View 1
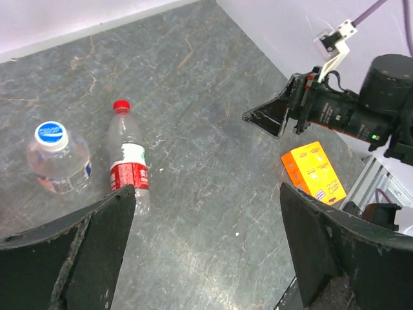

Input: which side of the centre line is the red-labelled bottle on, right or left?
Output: Left.
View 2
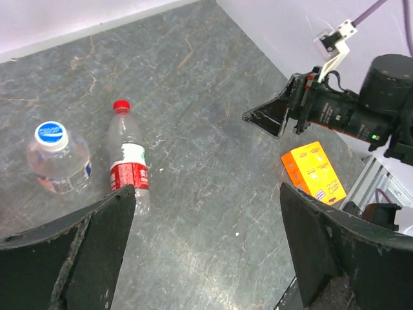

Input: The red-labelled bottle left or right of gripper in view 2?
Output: Left.
